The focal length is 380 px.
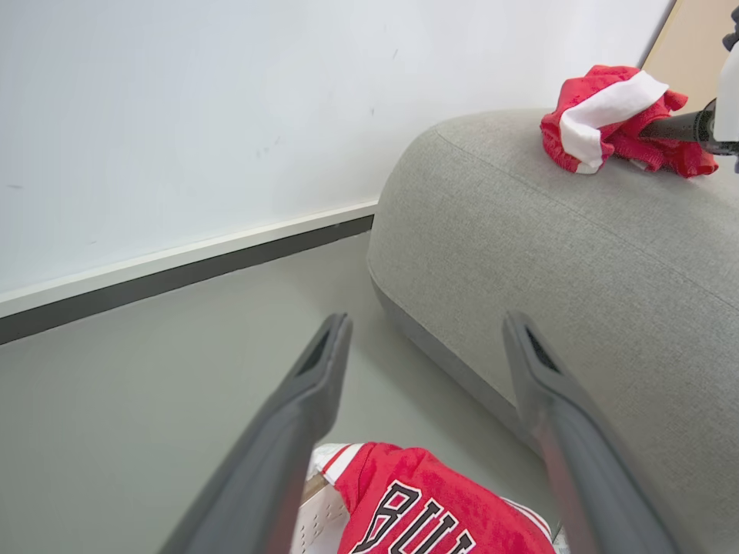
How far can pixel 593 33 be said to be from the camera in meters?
0.952

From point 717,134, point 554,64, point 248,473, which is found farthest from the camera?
point 554,64

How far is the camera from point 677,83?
1.111 metres

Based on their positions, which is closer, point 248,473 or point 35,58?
point 248,473

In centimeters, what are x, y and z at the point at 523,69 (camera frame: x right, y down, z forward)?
(36.0, -48.9, 85.3)

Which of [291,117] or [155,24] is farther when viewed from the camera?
[291,117]

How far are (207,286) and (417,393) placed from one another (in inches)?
14.65

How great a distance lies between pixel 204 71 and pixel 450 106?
490mm

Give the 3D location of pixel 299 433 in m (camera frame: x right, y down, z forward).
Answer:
(-0.014, 0.031, 0.074)

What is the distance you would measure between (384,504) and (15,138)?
488mm

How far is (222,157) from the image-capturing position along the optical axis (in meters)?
0.546

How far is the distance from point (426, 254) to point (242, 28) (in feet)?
1.140

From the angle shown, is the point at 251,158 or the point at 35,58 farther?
the point at 251,158

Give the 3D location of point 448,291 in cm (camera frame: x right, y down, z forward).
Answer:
(9.3, 1.7, 43.3)

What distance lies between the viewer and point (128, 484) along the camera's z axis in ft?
1.273

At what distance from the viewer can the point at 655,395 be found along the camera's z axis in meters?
0.288

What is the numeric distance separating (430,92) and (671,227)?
54.1 centimetres

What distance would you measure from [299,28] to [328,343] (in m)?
0.544

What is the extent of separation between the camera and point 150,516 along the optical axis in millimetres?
368

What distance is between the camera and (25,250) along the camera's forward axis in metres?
0.457

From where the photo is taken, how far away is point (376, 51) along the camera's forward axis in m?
0.601

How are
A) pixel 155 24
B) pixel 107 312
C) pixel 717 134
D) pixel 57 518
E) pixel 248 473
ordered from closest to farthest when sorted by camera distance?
1. pixel 248 473
2. pixel 717 134
3. pixel 57 518
4. pixel 155 24
5. pixel 107 312

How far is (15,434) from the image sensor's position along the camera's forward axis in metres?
0.408
